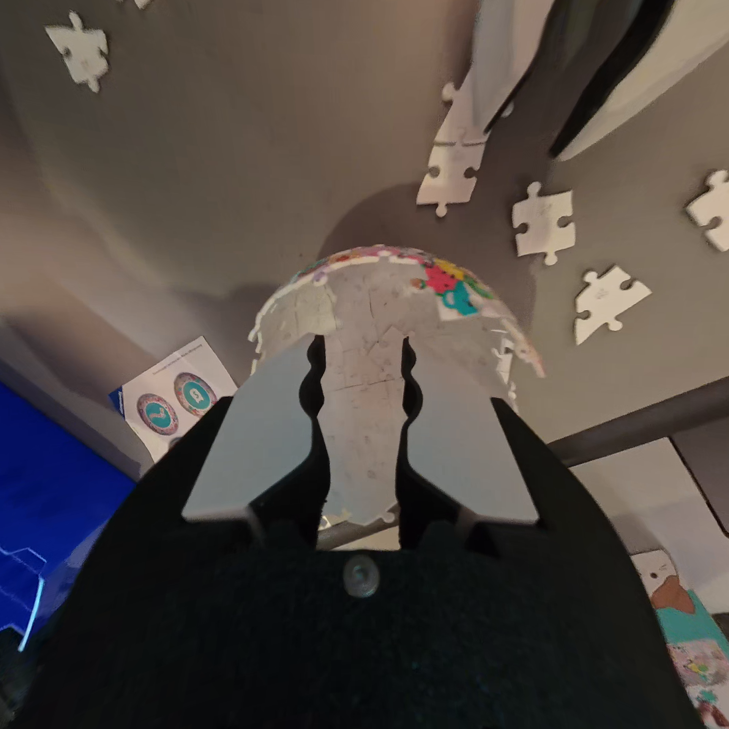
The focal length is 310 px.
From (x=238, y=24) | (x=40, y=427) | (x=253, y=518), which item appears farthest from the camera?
(x=40, y=427)

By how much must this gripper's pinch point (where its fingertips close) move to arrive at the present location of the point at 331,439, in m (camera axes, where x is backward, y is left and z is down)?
(-0.023, 0.018, 0.051)

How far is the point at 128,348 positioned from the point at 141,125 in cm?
17.1

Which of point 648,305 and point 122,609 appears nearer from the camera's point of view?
point 122,609

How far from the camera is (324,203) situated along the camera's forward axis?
0.186 m

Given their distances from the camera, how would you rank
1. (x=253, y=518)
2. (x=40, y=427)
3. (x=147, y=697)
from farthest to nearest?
(x=40, y=427)
(x=253, y=518)
(x=147, y=697)

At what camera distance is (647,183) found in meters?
0.146

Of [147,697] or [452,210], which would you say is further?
[452,210]

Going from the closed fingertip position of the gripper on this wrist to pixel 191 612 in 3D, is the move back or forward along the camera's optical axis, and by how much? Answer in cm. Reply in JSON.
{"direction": "back", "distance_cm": 9.8}

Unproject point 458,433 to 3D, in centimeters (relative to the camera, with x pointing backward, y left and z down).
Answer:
(-8.1, -2.5, 1.8)

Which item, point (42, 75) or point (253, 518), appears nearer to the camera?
point (253, 518)

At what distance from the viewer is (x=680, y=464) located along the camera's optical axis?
0.190 meters

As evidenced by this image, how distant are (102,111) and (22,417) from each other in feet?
1.041

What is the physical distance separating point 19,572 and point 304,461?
55.2 cm

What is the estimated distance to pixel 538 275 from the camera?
0.172 metres

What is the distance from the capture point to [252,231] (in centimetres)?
20.3

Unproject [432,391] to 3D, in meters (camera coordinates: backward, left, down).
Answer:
(-0.095, -0.021, 0.008)

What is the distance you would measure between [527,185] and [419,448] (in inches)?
6.14

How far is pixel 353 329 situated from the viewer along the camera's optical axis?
0.140 metres

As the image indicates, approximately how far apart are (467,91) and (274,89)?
104mm

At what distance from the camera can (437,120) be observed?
0.515 ft

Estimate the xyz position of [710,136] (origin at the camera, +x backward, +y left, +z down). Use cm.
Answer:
(-13.5, -15.2, -10.0)

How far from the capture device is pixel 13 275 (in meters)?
0.271

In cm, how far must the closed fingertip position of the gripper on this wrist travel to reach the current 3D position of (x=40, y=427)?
39.8

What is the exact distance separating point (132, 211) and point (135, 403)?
0.578 feet

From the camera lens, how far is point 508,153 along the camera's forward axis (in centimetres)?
15.4

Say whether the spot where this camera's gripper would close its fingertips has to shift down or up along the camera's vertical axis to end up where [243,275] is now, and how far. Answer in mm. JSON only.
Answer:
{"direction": "up", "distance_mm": 53}
